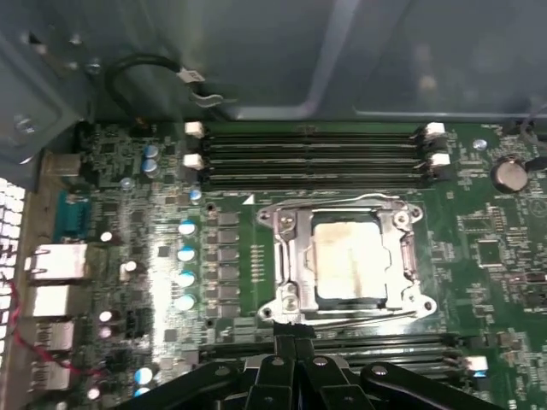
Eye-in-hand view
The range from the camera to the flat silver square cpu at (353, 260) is 0.194m.
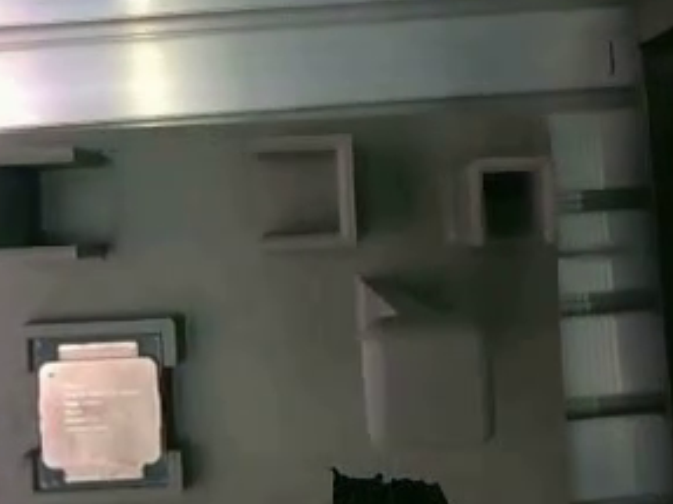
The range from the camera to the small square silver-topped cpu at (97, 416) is 0.337m.
